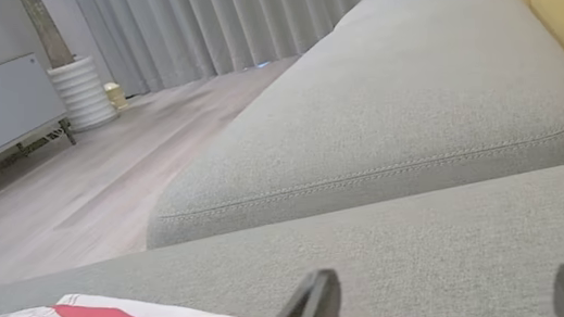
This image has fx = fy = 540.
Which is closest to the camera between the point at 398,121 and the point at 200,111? the point at 398,121
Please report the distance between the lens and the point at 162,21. 4.05 metres
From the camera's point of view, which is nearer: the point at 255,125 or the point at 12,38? the point at 255,125
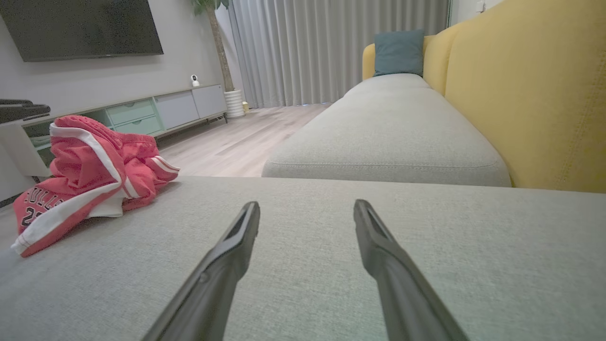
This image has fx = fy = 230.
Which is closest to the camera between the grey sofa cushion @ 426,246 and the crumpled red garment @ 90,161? the grey sofa cushion
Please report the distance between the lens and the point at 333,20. 3.08 metres
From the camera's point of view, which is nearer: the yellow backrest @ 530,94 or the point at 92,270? the point at 92,270
